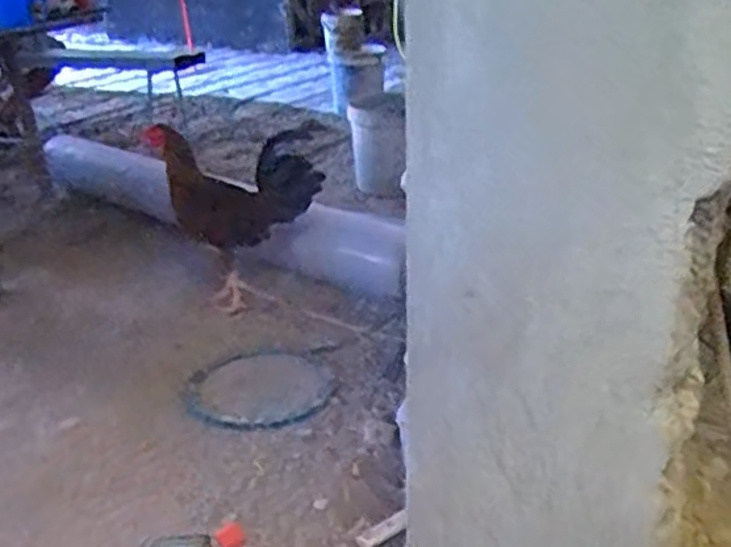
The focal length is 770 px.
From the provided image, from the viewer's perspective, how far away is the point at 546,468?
2.332 feet

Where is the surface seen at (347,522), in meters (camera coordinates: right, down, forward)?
(-0.029, 0.400, 1.243)

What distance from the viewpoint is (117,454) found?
1448 mm

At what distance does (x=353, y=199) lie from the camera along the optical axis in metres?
2.985

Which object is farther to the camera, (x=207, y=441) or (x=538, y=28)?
(x=207, y=441)

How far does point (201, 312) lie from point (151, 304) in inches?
6.74

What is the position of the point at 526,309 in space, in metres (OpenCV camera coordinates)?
(0.133, 0.030, 0.640)

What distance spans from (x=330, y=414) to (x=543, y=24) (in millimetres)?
1065

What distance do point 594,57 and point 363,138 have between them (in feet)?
7.962

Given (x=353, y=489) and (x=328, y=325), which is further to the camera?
(x=328, y=325)

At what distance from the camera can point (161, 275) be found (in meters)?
2.129

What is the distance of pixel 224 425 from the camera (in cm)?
148.6

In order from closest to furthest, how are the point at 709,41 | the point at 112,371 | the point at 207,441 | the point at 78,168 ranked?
the point at 709,41, the point at 207,441, the point at 112,371, the point at 78,168

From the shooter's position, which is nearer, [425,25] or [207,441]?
[425,25]

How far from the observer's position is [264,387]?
1.571 metres

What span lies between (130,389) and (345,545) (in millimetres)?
701

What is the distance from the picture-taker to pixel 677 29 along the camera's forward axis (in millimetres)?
519

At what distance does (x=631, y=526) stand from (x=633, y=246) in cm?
27.0

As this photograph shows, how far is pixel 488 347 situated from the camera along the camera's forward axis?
0.672 meters

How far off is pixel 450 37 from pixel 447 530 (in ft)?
1.593

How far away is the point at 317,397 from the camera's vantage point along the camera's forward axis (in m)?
1.567

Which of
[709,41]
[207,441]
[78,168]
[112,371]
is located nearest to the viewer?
[709,41]

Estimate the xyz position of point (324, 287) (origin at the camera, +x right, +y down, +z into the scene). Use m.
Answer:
(-0.114, 0.038, 2.125)
